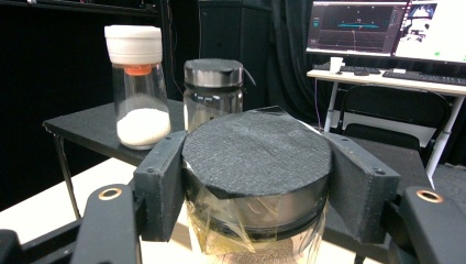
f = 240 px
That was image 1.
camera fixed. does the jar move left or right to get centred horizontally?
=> right
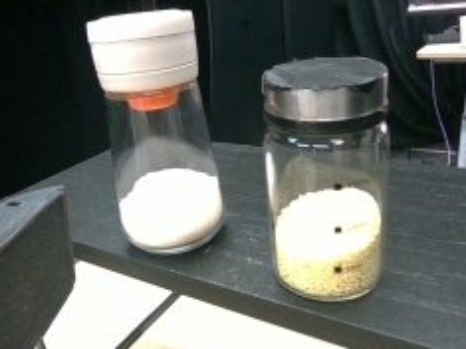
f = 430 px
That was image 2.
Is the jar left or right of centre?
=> right
